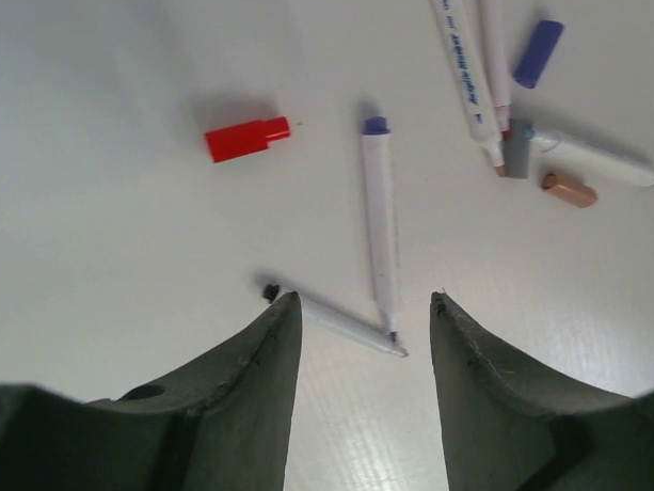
- farther of the surface at (102, 17) and the surface at (102, 358): surface at (102, 358)
- the surface at (357, 115) depth (centimetres): 20.5
- the surface at (343, 144) to the surface at (102, 358) straight line (centimetres): 14.1
